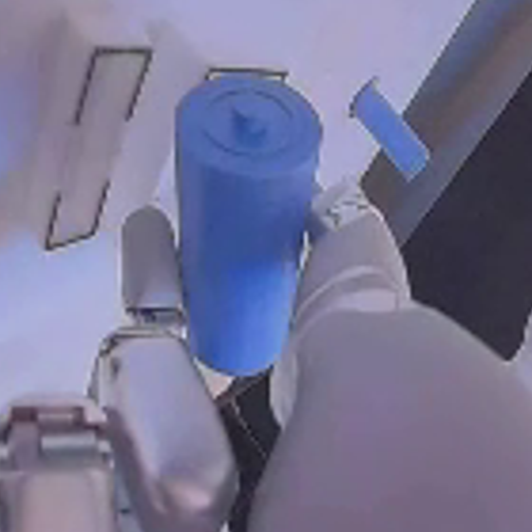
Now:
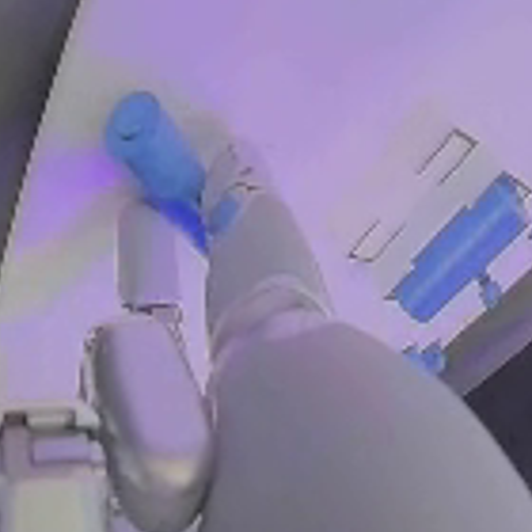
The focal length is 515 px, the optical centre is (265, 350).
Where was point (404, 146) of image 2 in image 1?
[50, 110]
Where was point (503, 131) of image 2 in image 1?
[227, 21]
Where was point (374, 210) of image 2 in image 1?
[48, 200]
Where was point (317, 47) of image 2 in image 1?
out of view
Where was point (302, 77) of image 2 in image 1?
out of view
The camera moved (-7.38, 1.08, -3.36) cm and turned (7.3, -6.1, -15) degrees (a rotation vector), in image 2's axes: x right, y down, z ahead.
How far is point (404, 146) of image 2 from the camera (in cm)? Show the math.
Match in image 1: (50, 110)
Lens distortion: too large to triangulate
Depth by eye ≈ 16.0 cm
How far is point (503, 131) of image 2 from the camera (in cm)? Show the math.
Match in image 1: (227, 21)
Lens distortion: too large to triangulate
Depth by eye ≈ 19.1 cm
